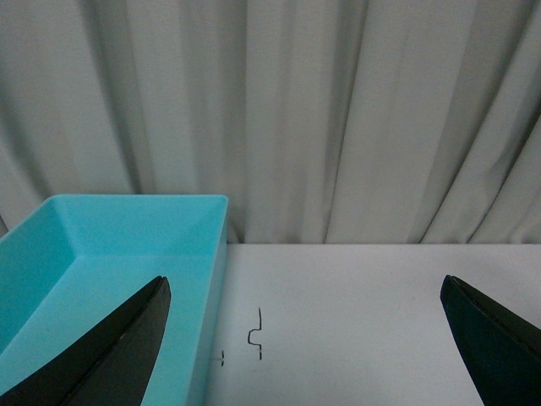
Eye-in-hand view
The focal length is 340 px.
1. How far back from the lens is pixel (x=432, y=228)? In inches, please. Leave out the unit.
20.6
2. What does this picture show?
It shows an empty teal bin on a white surface in front of a grey curtain, with two dark gripper fingers at the edges.
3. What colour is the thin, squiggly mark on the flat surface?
Black
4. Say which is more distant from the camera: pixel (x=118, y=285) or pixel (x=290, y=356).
pixel (x=118, y=285)
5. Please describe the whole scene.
A teal open-topped bin stands on the left of a white surface, and its visible inside looks empty. The rest of the surface is mostly bare apart from a few small dark marks. Pale grey curtains hang behind it, and two dark gripper fingers reach in from the lower left and right.
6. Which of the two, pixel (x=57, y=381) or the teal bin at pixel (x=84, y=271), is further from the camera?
teal bin at pixel (x=84, y=271)
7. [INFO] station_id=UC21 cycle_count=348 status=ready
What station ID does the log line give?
The station ID is UC21.
